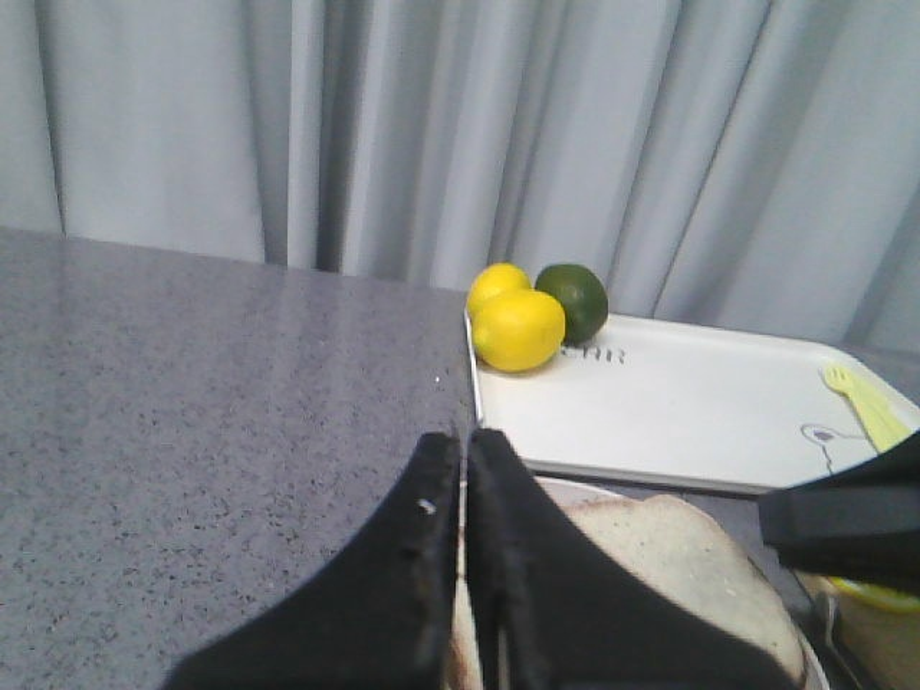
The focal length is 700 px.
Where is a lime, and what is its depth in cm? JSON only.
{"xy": [574, 301], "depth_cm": 59.9}
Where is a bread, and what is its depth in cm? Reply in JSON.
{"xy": [676, 552], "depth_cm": 29.8}
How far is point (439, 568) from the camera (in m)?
0.078
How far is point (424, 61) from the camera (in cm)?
68.6
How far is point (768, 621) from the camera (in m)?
0.276
